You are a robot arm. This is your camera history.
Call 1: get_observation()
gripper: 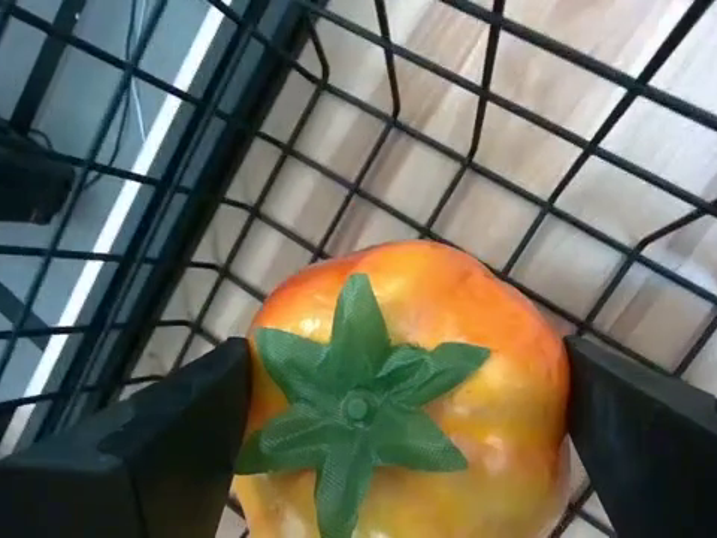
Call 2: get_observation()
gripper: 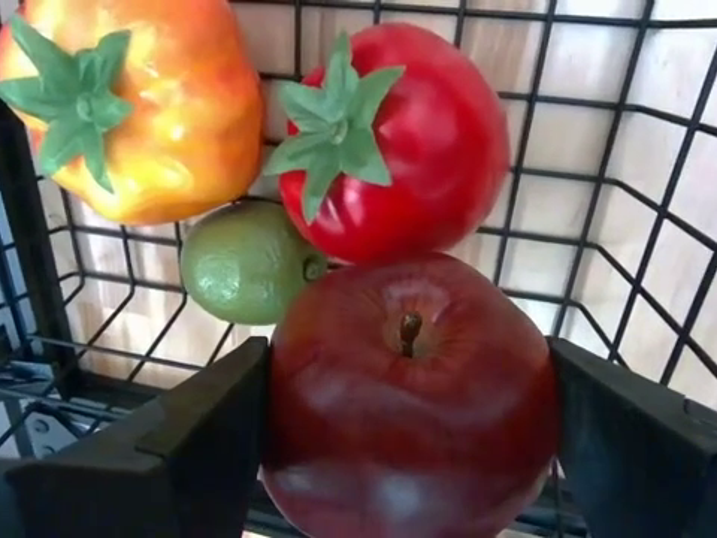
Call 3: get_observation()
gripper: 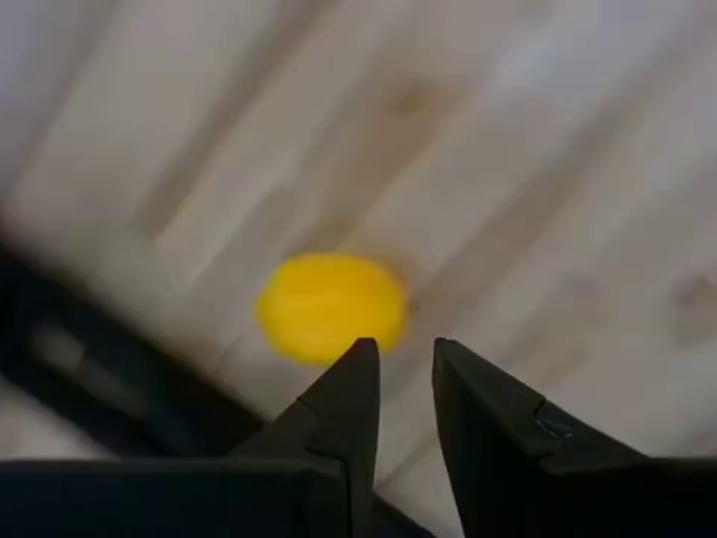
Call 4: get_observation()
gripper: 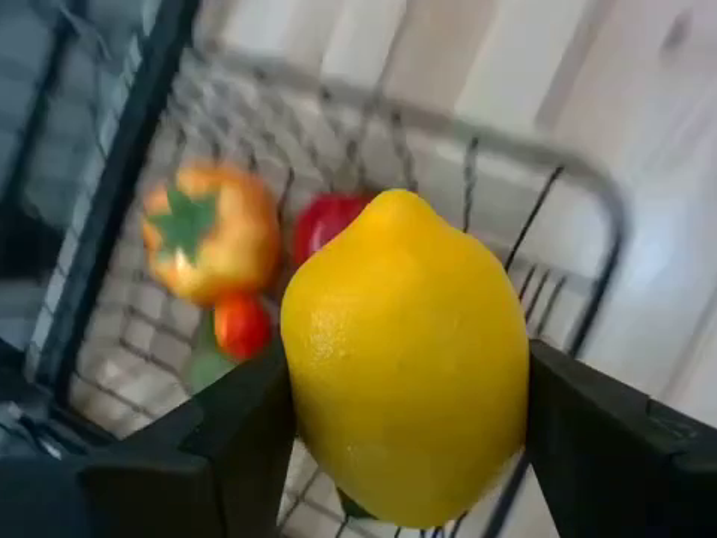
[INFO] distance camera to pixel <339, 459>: 91 mm
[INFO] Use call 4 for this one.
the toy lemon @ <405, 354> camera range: 83 mm
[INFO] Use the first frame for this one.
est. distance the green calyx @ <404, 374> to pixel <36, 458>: 56 mm
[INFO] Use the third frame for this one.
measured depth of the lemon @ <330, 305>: 197 mm
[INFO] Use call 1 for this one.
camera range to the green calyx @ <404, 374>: 88 mm
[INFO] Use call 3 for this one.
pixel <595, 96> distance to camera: 199 mm
